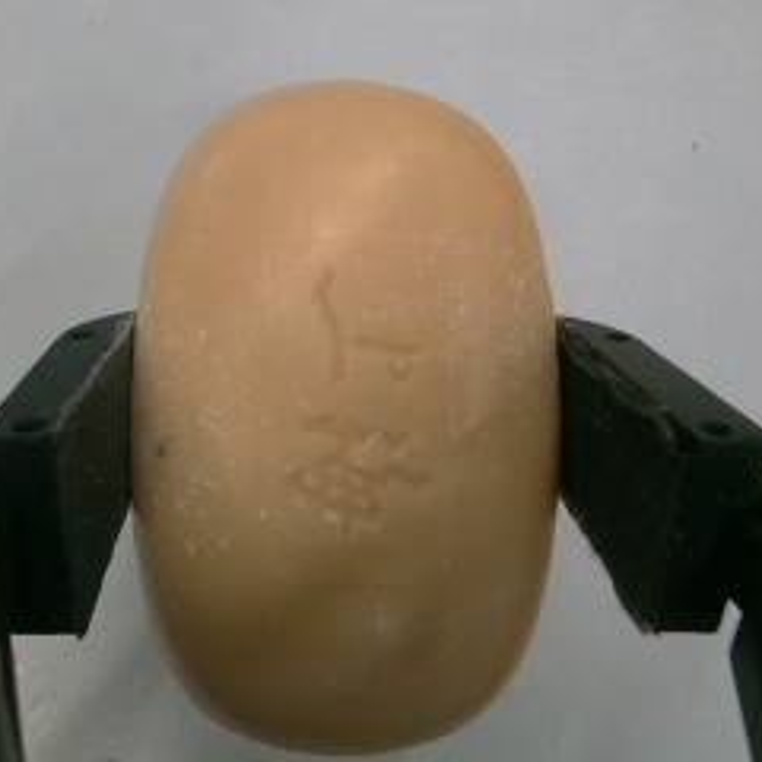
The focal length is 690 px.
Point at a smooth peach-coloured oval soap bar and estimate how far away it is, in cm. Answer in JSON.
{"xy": [347, 407], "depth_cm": 8.3}
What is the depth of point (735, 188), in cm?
16.2
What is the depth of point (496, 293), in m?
0.089
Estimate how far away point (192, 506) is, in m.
0.086
